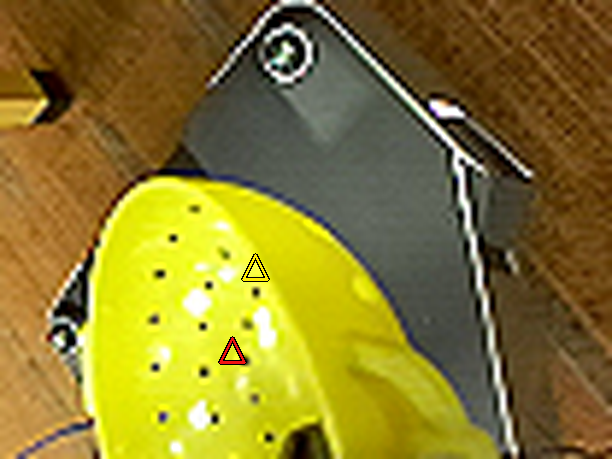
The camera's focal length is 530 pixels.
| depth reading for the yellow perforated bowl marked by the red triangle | 174 millimetres |
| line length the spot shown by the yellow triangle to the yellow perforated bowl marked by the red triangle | 55 millimetres |
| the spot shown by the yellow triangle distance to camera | 129 millimetres |
